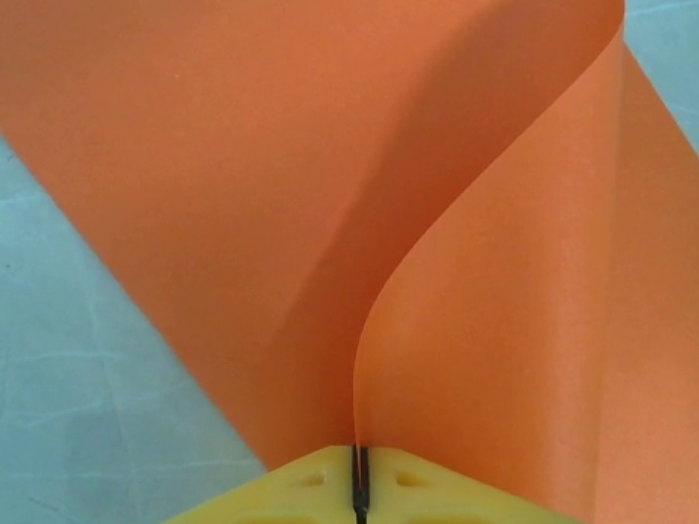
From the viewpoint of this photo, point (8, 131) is 0.087 m away.
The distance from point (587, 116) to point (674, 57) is 0.023 m.
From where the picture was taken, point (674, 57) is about 0.107 m away.
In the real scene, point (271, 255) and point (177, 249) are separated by 0.015 m, point to point.
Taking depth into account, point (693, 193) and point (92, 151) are 0.105 m apart.
